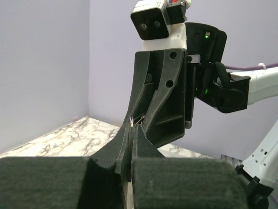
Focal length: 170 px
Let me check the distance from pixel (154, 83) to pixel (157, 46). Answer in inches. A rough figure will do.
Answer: 2 inches
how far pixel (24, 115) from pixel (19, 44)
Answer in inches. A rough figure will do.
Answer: 10 inches
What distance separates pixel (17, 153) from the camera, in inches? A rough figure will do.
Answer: 24 inches
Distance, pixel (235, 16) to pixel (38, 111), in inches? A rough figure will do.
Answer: 34 inches
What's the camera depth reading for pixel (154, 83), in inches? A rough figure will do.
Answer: 8 inches
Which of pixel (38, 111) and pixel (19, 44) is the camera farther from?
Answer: pixel (38, 111)
